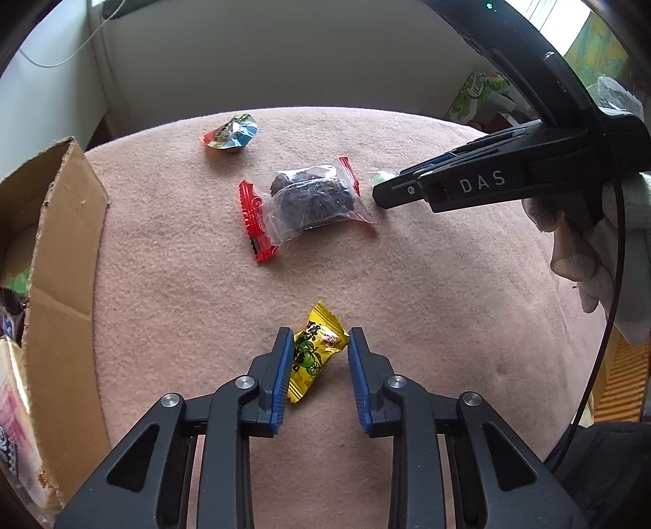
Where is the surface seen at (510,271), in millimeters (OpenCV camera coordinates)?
(174, 0, 182)

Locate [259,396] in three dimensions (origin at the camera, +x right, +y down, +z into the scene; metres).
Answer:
(-0.020, 0.042, 0.075)

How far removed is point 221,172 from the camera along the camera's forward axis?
0.160 metres

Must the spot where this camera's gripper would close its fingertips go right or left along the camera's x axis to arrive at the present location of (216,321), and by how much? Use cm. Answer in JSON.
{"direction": "left", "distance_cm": 5.5}

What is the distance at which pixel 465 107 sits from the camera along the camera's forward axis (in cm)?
64.7

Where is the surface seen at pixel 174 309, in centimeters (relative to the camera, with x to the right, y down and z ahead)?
(-8.1, 2.1, 12.0)

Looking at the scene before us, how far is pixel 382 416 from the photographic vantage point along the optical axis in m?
0.068

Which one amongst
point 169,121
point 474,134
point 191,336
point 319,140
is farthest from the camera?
point 169,121

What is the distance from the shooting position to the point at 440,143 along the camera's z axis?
233 mm

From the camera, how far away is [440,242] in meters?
0.174

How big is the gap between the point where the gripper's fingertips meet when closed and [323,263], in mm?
43

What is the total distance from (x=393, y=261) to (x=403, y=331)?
0.046 m

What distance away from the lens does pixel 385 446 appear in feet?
0.361

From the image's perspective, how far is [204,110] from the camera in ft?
1.693

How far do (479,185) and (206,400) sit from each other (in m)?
0.129

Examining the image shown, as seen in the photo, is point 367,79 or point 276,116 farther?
point 367,79

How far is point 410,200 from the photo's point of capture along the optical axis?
14.9cm

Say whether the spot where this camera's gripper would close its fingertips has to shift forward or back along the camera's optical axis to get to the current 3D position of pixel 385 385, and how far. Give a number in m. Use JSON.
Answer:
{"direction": "back", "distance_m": 0.054}

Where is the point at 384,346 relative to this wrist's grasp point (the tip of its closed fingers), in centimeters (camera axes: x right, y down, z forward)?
(3.6, 0.8, 0.5)

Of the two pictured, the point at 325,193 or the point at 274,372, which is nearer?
the point at 274,372

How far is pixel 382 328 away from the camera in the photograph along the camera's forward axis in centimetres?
13.9

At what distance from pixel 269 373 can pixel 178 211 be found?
12.1 cm

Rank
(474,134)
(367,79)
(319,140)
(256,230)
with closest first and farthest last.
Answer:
(256,230)
(319,140)
(474,134)
(367,79)

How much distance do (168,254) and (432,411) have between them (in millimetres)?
153

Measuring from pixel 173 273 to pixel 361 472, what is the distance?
0.154m

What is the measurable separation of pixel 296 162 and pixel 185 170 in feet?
0.277

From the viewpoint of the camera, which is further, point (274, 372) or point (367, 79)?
point (367, 79)
